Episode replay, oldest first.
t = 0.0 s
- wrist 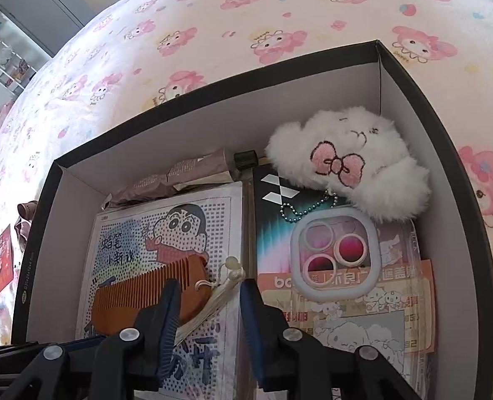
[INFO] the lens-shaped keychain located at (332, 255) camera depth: 13.0 cm
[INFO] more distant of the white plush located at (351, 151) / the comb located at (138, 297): The comb
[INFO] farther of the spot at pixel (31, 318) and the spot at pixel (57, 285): The spot at pixel (57, 285)
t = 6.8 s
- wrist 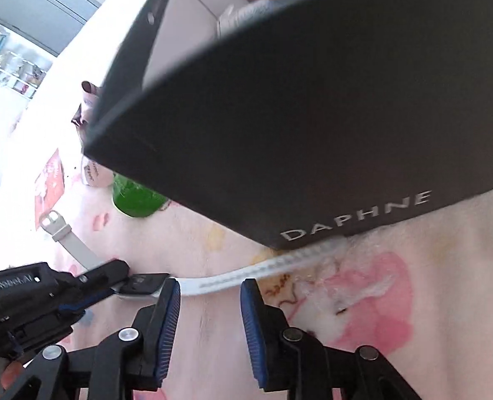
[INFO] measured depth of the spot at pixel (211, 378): 11.1 cm
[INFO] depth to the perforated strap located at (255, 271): 12.9 cm
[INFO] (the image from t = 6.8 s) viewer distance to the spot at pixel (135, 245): 17.7 cm
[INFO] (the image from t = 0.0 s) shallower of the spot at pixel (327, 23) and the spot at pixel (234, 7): The spot at pixel (327, 23)
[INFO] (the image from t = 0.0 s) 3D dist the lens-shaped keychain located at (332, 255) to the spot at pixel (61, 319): 23.3 cm
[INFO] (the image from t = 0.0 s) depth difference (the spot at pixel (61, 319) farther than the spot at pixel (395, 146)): 5.7 cm
